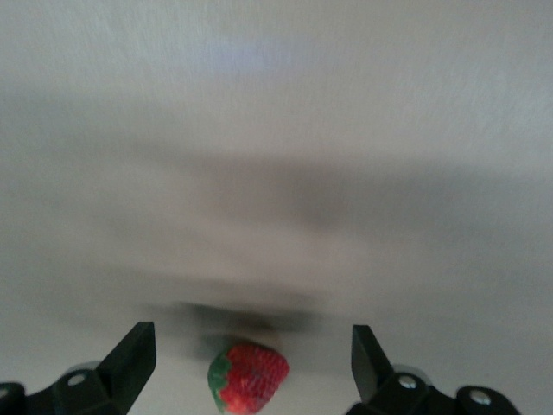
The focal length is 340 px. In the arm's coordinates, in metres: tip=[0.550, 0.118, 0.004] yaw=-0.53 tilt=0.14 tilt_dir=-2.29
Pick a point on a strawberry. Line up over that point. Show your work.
Strawberry: at (248, 372)
Where the gripper would land: (257, 322)
Offset right in the image ≈ -0.003 m
Offset up in the image ≈ -0.015 m
Image right, in the arm's axes = (cos(yaw), sin(yaw)) = (cos(-0.53), sin(-0.53)) = (0.863, -0.506)
Image up, in the arm's axes = (-sin(yaw), cos(yaw)) = (0.506, 0.863)
Move = offset right × image right + offset up × image up = -0.003 × (0.863, -0.506) + (-0.015) × (0.506, 0.863) = (-0.010, -0.011) m
Goal = tip + move = (0.550, 0.118) + (-0.010, -0.011) = (0.540, 0.107) m
Length of the move = √((-0.010)² + (-0.011)²) = 0.015 m
Lined up to begin with (within 0.02 m)? 0.015 < 0.02, so yes
